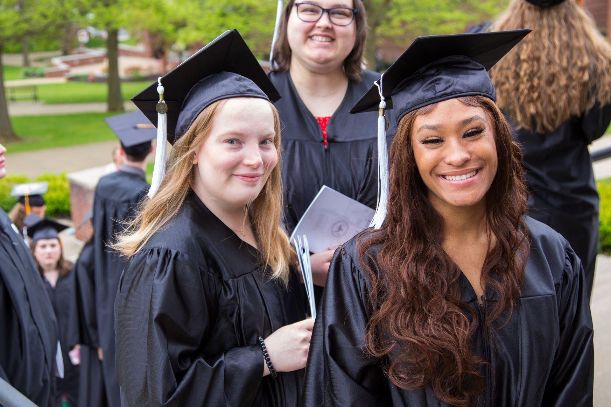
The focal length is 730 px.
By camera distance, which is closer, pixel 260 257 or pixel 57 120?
pixel 260 257

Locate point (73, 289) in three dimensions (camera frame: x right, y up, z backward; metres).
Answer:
(-1.51, -0.56, -4.76)

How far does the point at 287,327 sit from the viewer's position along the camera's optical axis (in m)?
2.15

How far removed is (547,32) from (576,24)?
0.14 m

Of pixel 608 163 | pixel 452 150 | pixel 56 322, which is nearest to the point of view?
pixel 452 150

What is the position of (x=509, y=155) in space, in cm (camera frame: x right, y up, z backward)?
(54, 13, -194)

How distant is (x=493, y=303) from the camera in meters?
1.93

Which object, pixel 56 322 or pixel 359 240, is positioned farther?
pixel 56 322

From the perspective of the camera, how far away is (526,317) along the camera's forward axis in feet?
6.30

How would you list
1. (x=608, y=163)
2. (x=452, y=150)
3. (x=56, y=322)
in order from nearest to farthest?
(x=452, y=150) → (x=56, y=322) → (x=608, y=163)

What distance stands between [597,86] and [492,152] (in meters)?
1.82

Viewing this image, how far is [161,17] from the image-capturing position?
19.1 meters

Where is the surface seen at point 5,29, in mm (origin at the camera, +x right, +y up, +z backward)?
(-6859, 3993, -16688)

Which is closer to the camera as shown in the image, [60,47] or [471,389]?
[471,389]

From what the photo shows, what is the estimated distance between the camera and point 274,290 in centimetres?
228

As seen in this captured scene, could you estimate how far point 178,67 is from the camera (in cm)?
212

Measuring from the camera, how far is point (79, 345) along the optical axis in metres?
4.94

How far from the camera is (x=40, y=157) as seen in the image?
16300mm

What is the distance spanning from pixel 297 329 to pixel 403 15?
47.1 ft

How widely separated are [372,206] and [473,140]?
1.01 meters

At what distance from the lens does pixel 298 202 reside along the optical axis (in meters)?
2.83

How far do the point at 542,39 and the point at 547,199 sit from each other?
0.77 metres

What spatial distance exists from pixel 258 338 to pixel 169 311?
1.07 feet
